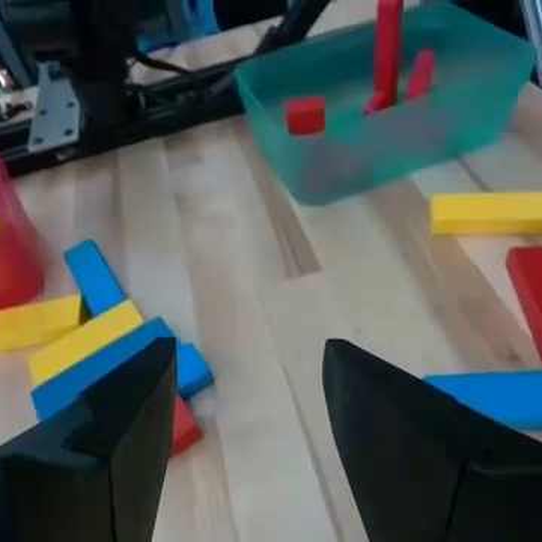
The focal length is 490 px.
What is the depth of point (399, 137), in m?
0.331
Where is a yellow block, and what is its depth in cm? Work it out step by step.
Pixel: (487, 213)
Edge pixels: (497, 193), (497, 234)
Apparent span = 234 − 193 = 41 px
Real span ≈ 2.7 cm
Depth = focal length × real span / apparent span = 490 × 2.7 / 41 = 32.3 cm
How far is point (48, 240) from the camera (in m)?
0.402
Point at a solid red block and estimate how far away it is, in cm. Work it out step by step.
Pixel: (303, 107)
Edge pixels: (286, 115), (324, 115)
Apparent span = 324 − 286 = 38 px
Real span ≈ 2.4 cm
Depth = focal length × real span / apparent span = 490 × 2.4 / 38 = 30.9 cm
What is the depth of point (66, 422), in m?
0.066
